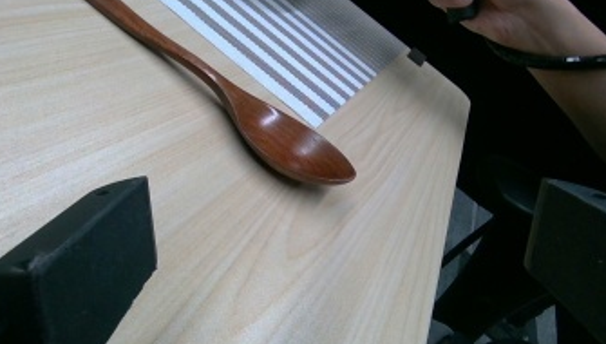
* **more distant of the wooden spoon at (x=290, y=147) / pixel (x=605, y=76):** pixel (x=605, y=76)
